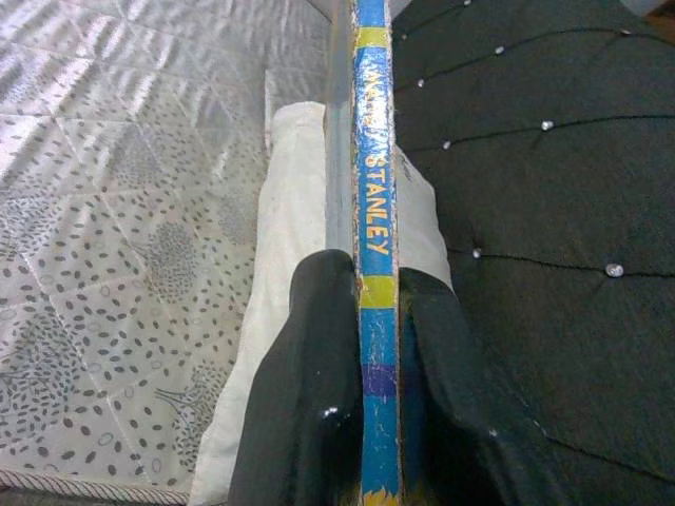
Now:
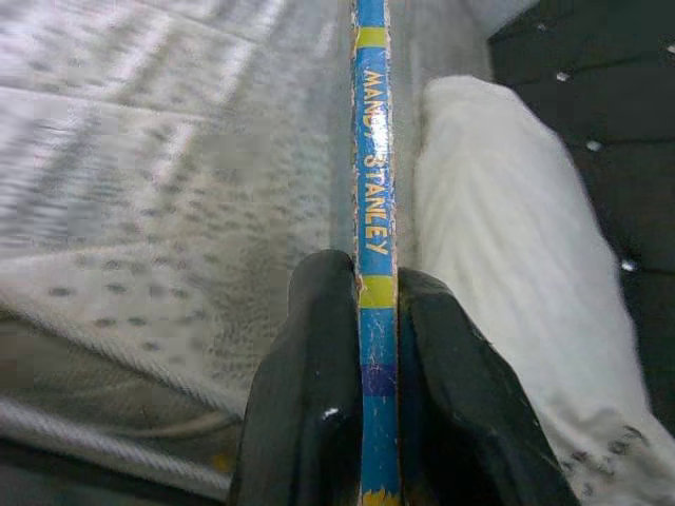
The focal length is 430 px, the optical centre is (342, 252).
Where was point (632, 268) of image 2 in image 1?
[478, 255]
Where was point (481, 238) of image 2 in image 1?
[289, 260]
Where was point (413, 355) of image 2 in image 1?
on the gripper
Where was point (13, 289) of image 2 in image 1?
out of view
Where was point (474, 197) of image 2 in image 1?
[290, 221]
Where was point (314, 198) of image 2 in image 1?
[117, 249]
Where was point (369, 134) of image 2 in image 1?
moved
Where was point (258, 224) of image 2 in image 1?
[37, 287]
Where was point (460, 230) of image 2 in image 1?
[274, 254]
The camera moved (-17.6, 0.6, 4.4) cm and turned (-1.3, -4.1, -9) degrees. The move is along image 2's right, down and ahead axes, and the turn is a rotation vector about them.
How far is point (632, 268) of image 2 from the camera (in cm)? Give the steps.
Match in image 1: (478, 255)
Lens distortion: small
Without the rotation = (478, 255) rotated by (1.3, 4.1, 9) degrees = (511, 269)
Shift in x = 511 − 632 = -121 px
Pixels from centre = 511 − 342 = 169 px
Depth = (focal length × move right − pixels from centre × move ahead) ÷ shift = (430 × (-17.6) − 169 × 4.4) ÷ (-121) = (-7568 − 743.6) ÷ (-121) = -8311.6 ÷ (-121) = 68.7 cm
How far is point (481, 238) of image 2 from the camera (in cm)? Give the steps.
Match in image 1: (289, 260)
Lens distortion: small
Without the rotation = (289, 260) rotated by (1.3, 4.1, 9) degrees = (320, 244)
Shift in x = 320 − 481 = -161 px
Pixels from centre = 320 − 342 = -22 px
Depth = (focal length × move right − pixels from centre × move ahead) ÷ shift = (430 × (-17.6) − (-22) × 4.4) ÷ (-161) = (-7568 − (-96.8)) ÷ (-161) = -7471.2 ÷ (-161) = 46.4 cm
